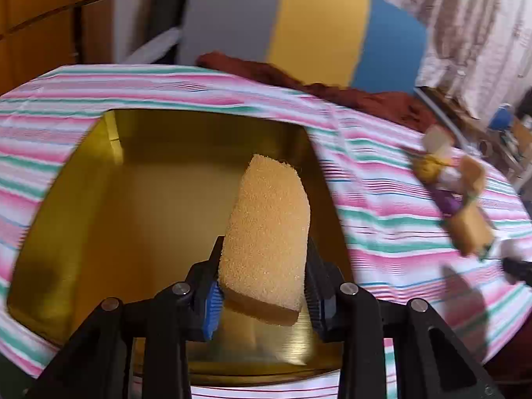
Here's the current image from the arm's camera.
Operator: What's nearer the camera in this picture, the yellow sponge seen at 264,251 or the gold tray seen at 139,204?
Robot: yellow sponge
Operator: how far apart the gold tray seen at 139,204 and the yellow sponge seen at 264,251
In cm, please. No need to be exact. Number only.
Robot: 20
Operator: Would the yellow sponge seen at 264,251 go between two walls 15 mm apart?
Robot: No.
